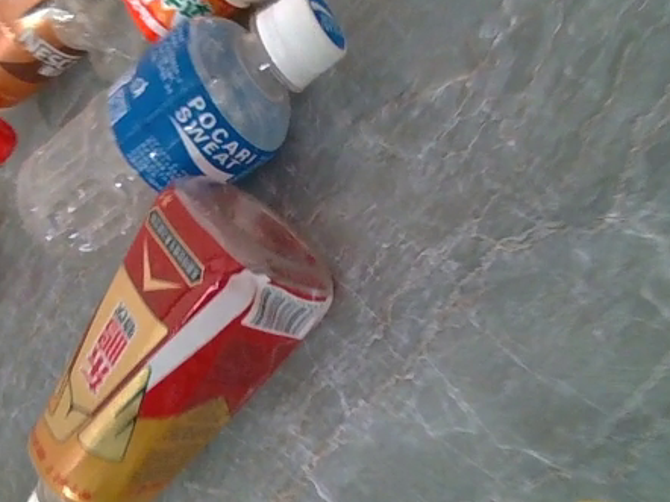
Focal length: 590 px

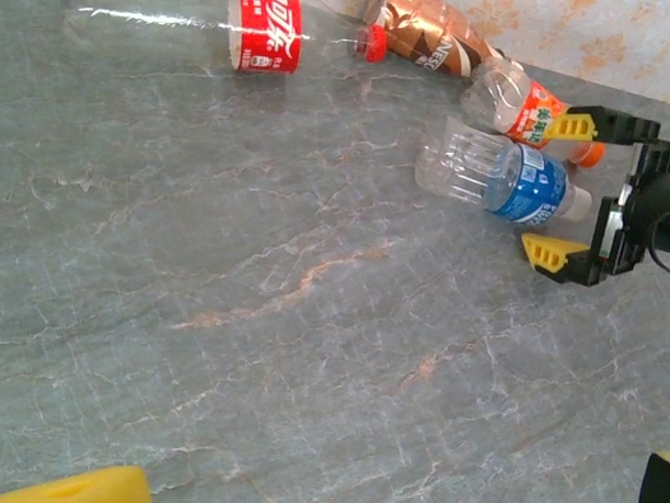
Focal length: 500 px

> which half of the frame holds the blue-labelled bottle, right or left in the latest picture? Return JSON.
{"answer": "right"}
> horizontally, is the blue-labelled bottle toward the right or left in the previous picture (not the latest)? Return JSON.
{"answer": "left"}
